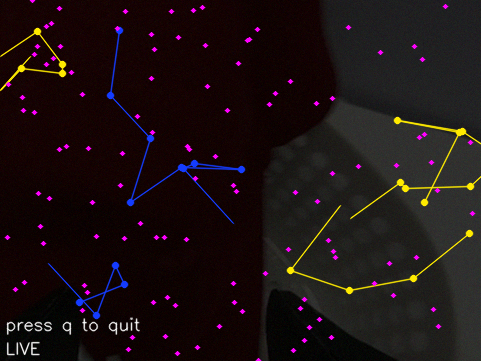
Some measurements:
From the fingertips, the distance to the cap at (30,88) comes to 62 mm.
